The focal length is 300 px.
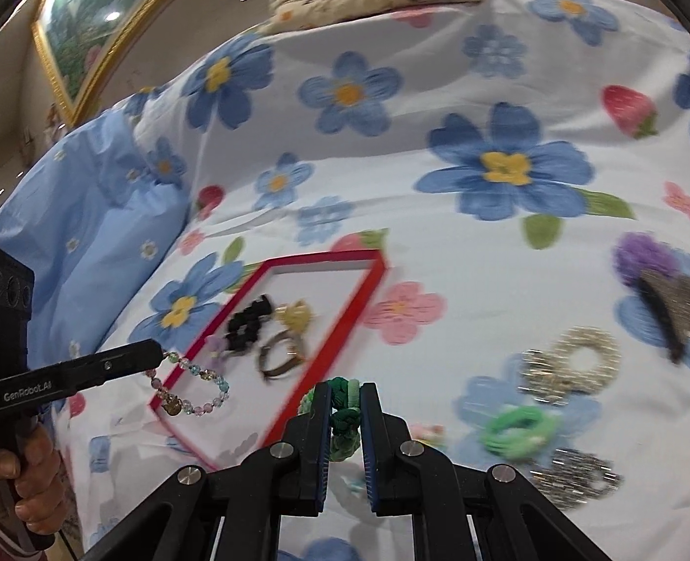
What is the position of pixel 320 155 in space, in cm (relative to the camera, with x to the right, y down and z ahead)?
(-4.7, -24.3, 55.3)

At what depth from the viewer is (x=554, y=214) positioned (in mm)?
302

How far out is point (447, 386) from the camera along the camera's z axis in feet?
0.71

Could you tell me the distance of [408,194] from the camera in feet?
1.44

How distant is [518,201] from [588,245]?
11.7cm

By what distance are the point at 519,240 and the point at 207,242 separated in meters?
0.60

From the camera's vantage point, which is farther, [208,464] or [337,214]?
[337,214]

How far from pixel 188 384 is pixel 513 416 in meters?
0.36

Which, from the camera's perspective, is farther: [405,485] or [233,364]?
[233,364]

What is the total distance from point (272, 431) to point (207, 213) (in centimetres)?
63.8

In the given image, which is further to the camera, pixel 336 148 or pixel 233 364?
pixel 336 148

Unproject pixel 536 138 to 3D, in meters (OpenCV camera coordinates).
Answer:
(0.311, -0.242, 0.385)

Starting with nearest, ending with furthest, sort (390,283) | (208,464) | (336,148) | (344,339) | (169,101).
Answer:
(208,464), (344,339), (390,283), (336,148), (169,101)

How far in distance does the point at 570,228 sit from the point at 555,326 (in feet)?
0.48

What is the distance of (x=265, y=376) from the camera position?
11.62 inches

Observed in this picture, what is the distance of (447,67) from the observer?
0.40 metres

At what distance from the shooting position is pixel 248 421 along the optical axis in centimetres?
26.1

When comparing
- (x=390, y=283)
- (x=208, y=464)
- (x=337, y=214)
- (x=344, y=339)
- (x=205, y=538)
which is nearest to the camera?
(x=205, y=538)

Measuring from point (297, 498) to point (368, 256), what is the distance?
1.042 feet

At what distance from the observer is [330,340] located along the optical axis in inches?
10.64

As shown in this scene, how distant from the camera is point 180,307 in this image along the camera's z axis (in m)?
0.50

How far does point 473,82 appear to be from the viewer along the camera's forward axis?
1.294 feet

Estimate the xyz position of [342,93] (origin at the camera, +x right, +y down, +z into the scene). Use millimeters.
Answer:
(-4, -336, 467)
